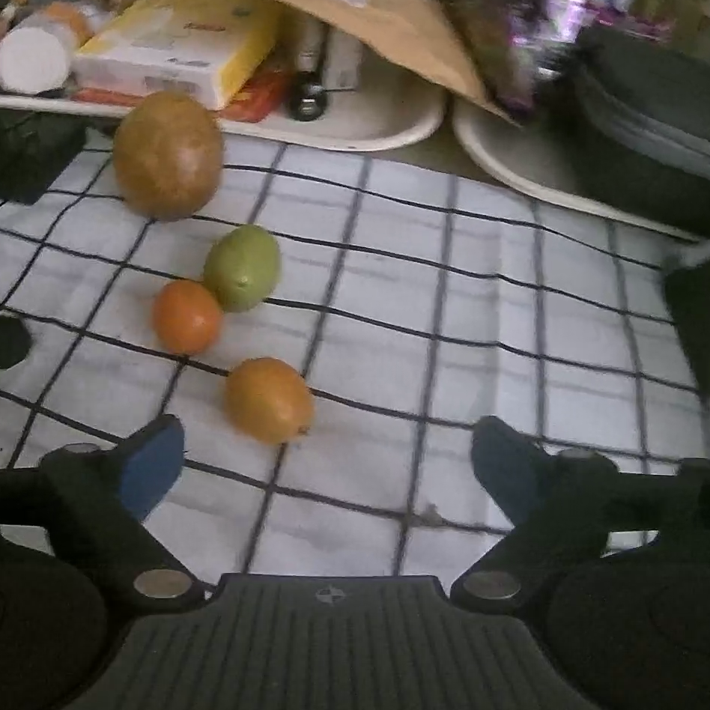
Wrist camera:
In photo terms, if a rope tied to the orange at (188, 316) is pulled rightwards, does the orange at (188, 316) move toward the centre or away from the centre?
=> Toward the centre
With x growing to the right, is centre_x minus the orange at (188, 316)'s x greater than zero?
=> Yes
